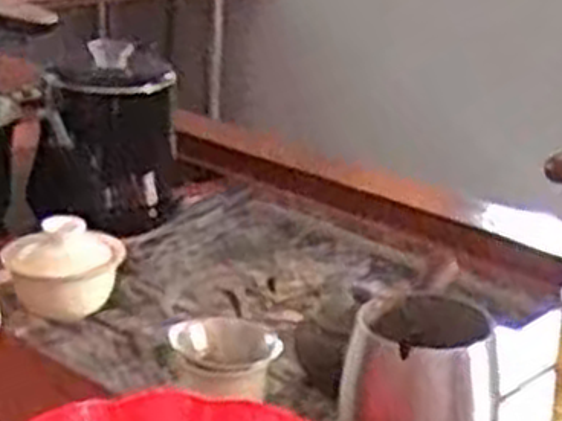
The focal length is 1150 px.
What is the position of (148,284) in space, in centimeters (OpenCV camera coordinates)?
(-10.9, 6.1, 97.9)

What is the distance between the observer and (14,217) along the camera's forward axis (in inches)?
39.67

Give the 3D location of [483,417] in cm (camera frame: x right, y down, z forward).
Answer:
(10.8, 11.0, 62.0)

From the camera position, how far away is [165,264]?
1027mm

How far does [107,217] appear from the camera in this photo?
1.026 meters

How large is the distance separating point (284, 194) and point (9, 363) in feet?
1.381

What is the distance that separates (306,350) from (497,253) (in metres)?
0.270

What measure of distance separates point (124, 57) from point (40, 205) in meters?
0.149

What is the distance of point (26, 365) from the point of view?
79.3 cm

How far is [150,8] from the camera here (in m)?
2.716

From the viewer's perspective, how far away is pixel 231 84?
2890 mm

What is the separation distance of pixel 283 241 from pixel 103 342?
0.749 feet

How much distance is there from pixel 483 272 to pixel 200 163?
1.098 feet

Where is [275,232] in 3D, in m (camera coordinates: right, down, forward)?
(-0.005, 0.021, 1.108)

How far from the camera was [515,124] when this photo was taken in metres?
2.578

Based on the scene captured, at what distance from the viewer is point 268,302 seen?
3.189ft

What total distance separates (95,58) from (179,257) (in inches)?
7.56

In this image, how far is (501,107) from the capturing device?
256.8 cm
